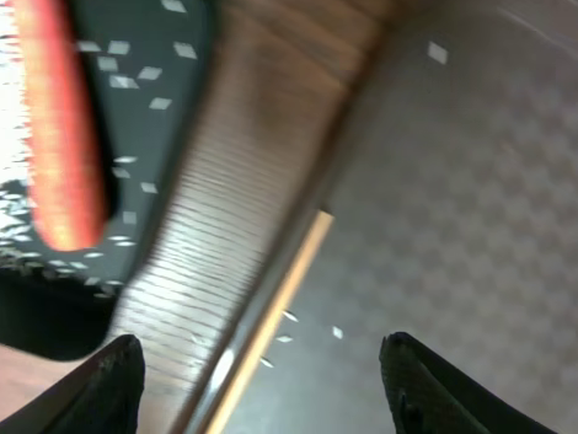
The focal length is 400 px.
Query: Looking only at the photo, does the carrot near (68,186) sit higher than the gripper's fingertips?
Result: yes
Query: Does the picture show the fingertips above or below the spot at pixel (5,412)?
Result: above
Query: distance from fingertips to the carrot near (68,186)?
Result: 125 mm
